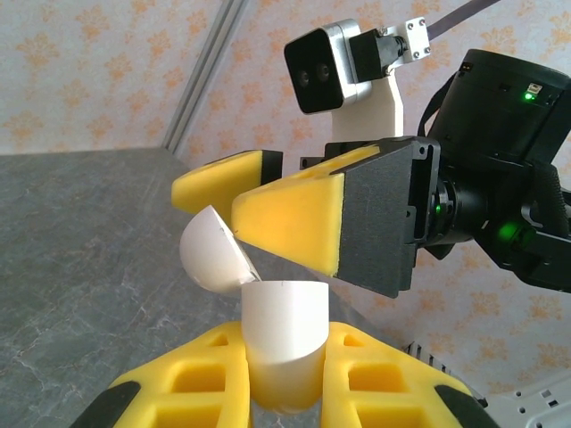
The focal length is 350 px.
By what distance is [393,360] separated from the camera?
0.069 metres

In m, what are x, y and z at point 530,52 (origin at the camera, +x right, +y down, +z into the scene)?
(0.402, -0.262, 0.560)

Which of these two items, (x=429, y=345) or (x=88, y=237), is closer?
(x=88, y=237)

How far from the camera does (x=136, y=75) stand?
2.231 feet

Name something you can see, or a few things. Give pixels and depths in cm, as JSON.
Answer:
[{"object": "upright open white case", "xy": [284, 342], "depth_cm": 7.3}]

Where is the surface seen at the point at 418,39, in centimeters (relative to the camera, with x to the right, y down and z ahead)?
(7.0, -8.9, 17.7)

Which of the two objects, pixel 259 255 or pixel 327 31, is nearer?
pixel 327 31

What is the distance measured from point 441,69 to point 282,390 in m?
0.680

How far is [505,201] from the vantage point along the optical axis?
0.753 feet

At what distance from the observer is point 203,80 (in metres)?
0.797

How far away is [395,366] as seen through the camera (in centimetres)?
6.7

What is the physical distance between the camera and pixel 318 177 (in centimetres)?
11.7

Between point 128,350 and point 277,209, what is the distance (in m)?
0.362

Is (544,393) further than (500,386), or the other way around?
(500,386)

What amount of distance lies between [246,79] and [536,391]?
2.377ft

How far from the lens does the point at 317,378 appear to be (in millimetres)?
75

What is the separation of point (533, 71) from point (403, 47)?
73 millimetres

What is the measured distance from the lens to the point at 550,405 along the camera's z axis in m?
0.356
